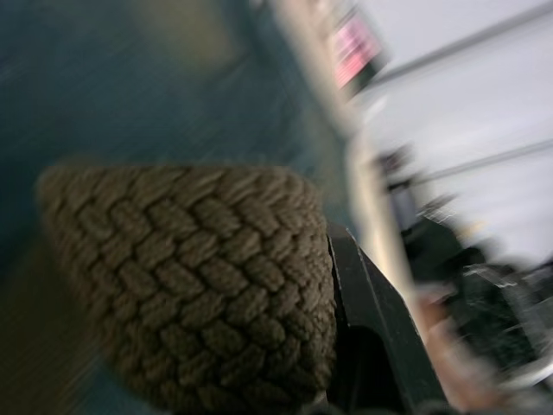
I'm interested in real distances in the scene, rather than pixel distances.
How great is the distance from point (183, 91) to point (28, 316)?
0.145m

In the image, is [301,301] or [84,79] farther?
[84,79]

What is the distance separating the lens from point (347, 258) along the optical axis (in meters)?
0.072

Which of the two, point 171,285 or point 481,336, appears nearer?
point 171,285

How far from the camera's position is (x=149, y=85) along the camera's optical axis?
180mm

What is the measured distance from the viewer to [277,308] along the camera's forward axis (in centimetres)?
5.5

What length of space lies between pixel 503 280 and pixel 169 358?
219mm

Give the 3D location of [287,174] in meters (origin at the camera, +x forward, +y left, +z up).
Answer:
(0.063, -0.002, 0.006)

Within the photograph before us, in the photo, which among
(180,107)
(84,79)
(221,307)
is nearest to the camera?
(221,307)

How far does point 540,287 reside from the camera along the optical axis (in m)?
0.199

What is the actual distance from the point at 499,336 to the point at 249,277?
0.671 ft

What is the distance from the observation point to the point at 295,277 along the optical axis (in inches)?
2.23

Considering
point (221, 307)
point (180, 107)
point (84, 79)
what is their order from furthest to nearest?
point (180, 107) → point (84, 79) → point (221, 307)

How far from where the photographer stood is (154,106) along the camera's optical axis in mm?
178

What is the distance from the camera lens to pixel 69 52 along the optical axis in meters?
0.141

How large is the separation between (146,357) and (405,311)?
0.156 ft

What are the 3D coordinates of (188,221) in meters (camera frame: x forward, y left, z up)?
(0.056, 0.014, -0.003)

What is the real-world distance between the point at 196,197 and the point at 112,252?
0.017 meters

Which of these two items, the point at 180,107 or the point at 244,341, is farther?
the point at 180,107

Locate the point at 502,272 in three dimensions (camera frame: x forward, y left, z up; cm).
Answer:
(21.4, -14.5, -4.2)

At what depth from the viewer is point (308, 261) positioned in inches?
2.33

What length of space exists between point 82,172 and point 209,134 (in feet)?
0.515

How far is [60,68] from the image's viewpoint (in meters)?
0.136
